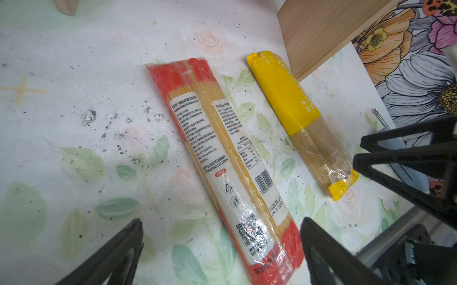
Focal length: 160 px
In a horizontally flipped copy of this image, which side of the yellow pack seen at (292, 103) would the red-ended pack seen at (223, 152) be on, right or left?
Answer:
Right
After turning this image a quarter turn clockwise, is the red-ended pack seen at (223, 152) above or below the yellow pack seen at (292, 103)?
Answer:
Above
